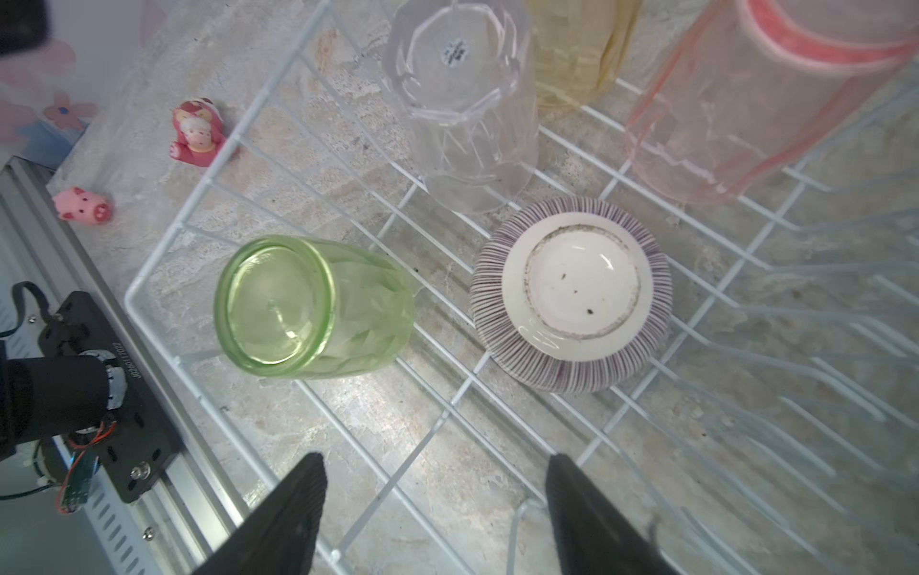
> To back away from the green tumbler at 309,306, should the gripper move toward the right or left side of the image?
Right.
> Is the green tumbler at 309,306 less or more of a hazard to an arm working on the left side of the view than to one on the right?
More.
